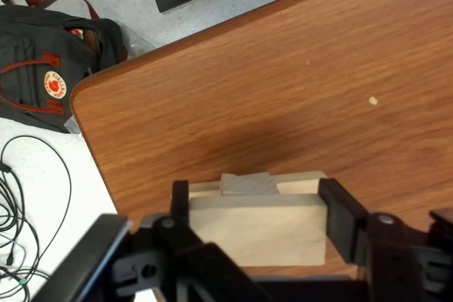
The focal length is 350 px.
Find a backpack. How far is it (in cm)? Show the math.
Position in the image: (39, 48)
Edges: (47, 10), (49, 129)
Span in pixels = sqrt((49 - 47)^2 + (129 - 10)^2) = 119 px
Actual span: about 26.7 cm
Distance from the camera = focal length * actual span / span in pixels = 350 * 26.7 / 119 = 78.5 cm
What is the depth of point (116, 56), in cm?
81.7
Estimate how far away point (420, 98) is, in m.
0.212
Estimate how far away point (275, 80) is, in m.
0.217
